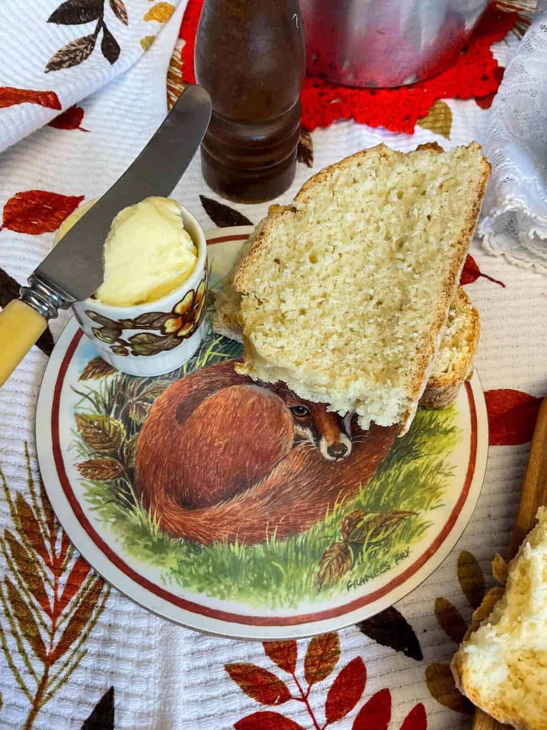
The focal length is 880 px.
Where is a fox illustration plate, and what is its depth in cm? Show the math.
Pixel: (248, 486)
Edges: (36, 439), (459, 534)
Apparent size = sqrt((459 - 36)^2 + (534 - 439)^2) = 434 px
Physical size: about 16.6 cm
Distance = focal length * physical size / apparent size = 880 * 16.6 / 434 = 33.7 cm
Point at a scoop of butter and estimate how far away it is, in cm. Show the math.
Pixel: (142, 251)
Edges: (95, 292), (183, 225)
Apparent size = sqrt((183 - 95)^2 + (292 - 225)^2) = 111 px
Physical size: about 4.0 cm
Distance = focal length * physical size / apparent size = 880 * 4.0 / 111 = 31.7 cm
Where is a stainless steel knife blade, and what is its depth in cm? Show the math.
Pixel: (130, 188)
Edges: (31, 302), (208, 96)
Apparent size = sqrt((208 - 31)^2 + (302 - 96)^2) = 272 px
Physical size: about 10.6 cm
Distance = focal length * physical size / apparent size = 880 * 10.6 / 272 = 34.3 cm
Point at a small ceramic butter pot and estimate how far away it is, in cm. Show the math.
Pixel: (152, 321)
Edges: (107, 361), (206, 274)
Apparent size = sqrt((206 - 107)^2 + (361 - 274)^2) = 132 px
Physical size: about 5.0 cm
Distance = focal length * physical size / apparent size = 880 * 5.0 / 132 = 33.3 cm
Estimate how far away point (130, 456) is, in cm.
34.4
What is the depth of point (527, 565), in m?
0.31
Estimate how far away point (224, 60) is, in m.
0.37
